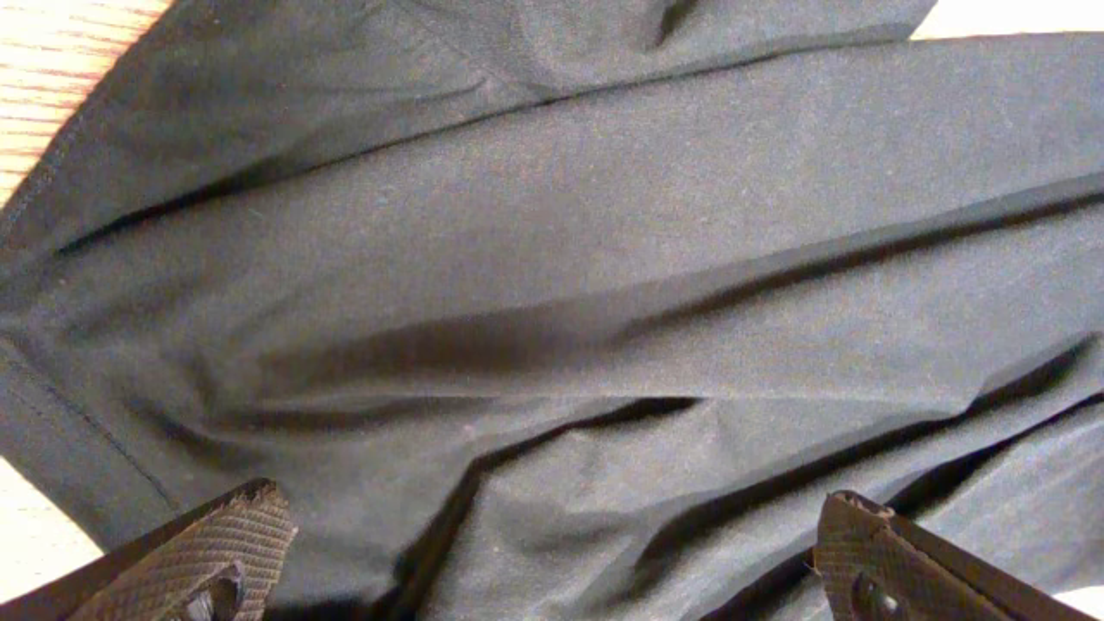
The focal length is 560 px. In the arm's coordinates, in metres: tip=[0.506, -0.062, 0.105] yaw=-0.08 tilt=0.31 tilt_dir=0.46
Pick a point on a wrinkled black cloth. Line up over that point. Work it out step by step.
Wrinkled black cloth: at (552, 259)
Going straight down, the gripper lands at: (469, 317)
Error right in the image ≈ 0.030 m
Error up in the image ≈ 0.019 m
Image right, in the arm's axes = (cos(yaw), sin(yaw)) = (cos(-0.08), sin(-0.08)) = (0.997, -0.080)
Image up, in the arm's axes = (-sin(yaw), cos(yaw)) = (0.080, 0.997)
Move = error right * image right + error up * image up = 0.030 * (0.997, -0.080) + 0.019 * (0.080, 0.997) = (0.031, 0.017) m
Target = tip + move = (0.506, -0.062) + (0.031, 0.017) = (0.537, -0.045) m
Length of the move = sqrt(0.031^2 + 0.017^2) = 0.035 m
Lined up before the move (within 0.02 m)? 0.035 >= 0.02, so no
